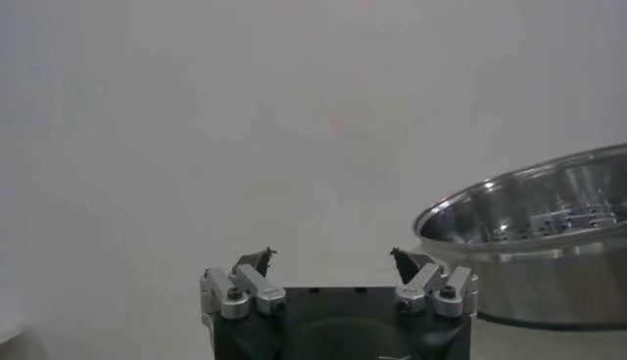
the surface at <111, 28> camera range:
0.564 m
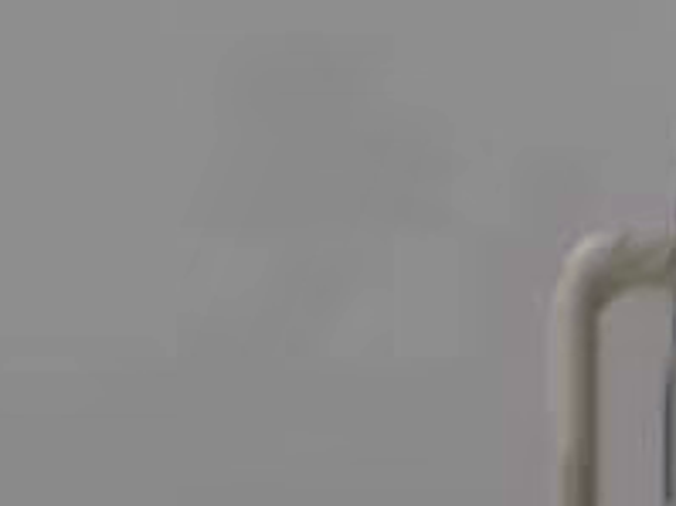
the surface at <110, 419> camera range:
0.540 m
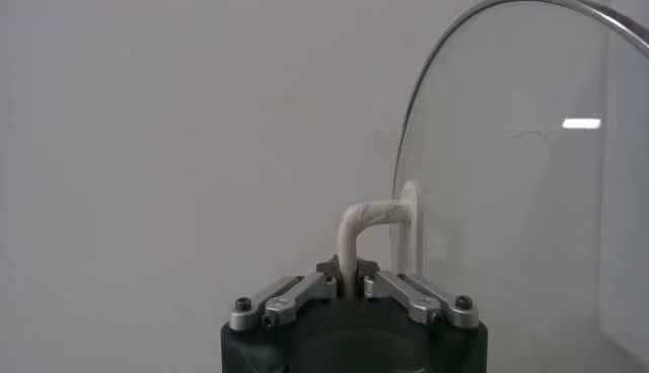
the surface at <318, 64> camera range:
0.507 m
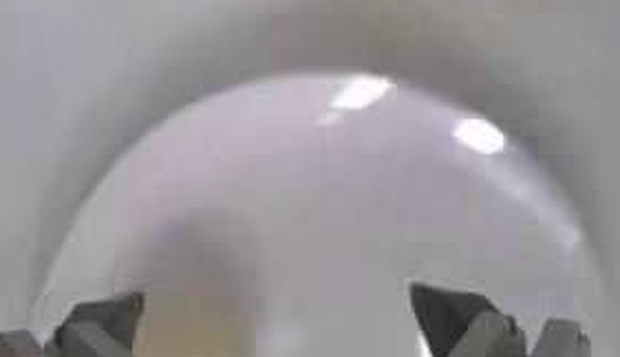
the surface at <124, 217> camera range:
0.390 m
